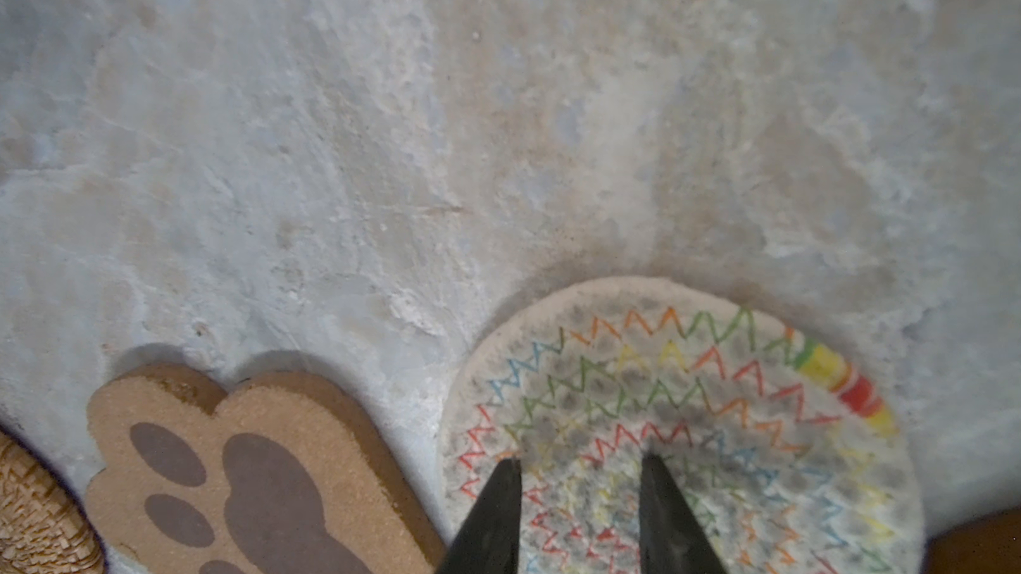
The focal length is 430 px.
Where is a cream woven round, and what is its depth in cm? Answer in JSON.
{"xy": [682, 423], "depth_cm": 9.0}
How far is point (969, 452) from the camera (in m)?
0.088
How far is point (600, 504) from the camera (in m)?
0.101
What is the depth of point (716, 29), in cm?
7.4
